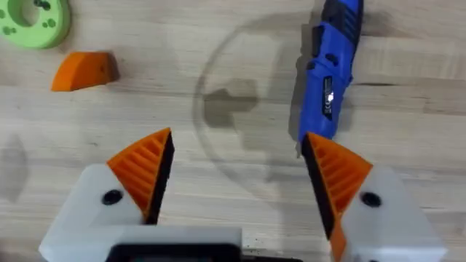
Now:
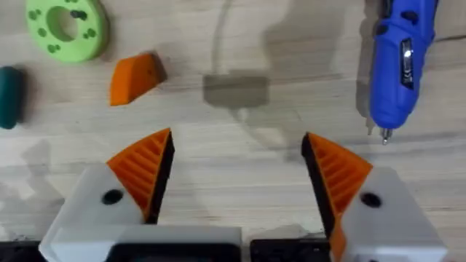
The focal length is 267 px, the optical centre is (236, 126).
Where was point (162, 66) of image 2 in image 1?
[116, 66]
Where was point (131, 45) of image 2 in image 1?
[89, 42]
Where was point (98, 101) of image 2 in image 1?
[46, 90]
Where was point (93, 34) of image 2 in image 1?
[53, 25]
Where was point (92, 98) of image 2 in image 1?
[40, 86]
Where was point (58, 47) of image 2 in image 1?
[14, 31]
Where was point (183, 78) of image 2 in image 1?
[135, 80]
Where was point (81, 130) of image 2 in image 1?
[22, 116]
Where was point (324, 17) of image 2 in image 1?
[267, 48]
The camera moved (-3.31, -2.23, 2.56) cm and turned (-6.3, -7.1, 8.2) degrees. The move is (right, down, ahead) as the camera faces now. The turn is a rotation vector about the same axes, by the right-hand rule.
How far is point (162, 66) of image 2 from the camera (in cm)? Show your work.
In image 1: (116, 66)
Lens distortion: small
Without the rotation = (116, 66) rotated by (6.3, 7.1, -8.2) degrees = (142, 53)
Parallax in x = 142 - 162 = -20 px
Pixels from centre = 142 - 236 = -94 px
Depth = (focal length * move right - pixels from centre * move ahead) / parallax = (267 * (-3.31) - (-94) * 2.56) / (-20) = (-883.77 - (-240.64)) / (-20) = -643.13 / (-20) = 32.2 cm
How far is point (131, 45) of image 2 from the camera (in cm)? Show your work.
In image 1: (89, 42)
Lens distortion: small
Without the rotation = (89, 42) rotated by (6.3, 7.1, -8.2) degrees = (113, 34)
Parallax in x = 113 - 131 = -18 px
Pixels from centre = 113 - 236 = -123 px
Depth = (focal length * move right - pixels from centre * move ahead) / parallax = (267 * (-3.31) - (-123) * 2.56) / (-18) = (-883.77 - (-314.88)) / (-18) = -568.89 / (-18) = 31.6 cm
